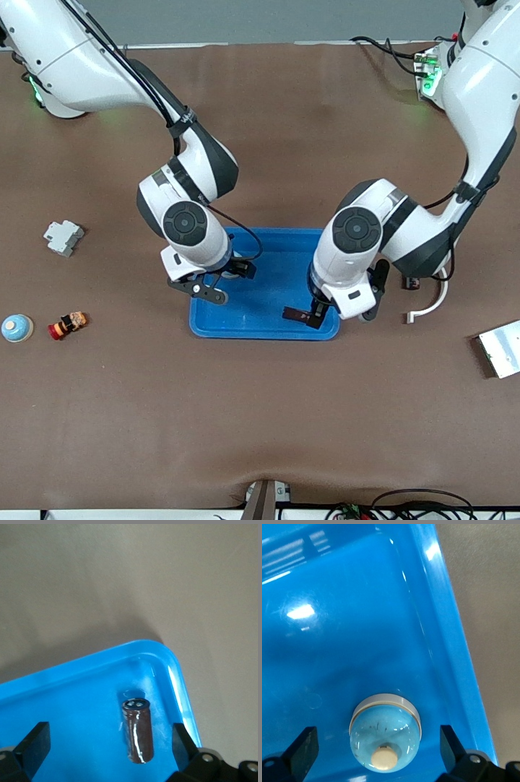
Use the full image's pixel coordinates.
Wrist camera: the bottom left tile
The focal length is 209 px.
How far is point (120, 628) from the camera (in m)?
0.218
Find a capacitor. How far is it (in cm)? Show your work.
Location: (137, 729)
Edges: (134, 698), (141, 763)
Span in pixels = sqrt((141 - 134)^2 + (763 - 698)^2) = 65 px
Physical span: about 6.8 cm
Depth = focal length * physical span / span in pixels = 209 * 6.8 / 65 = 21.9 cm
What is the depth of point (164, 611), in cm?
21.6
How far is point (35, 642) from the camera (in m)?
0.218
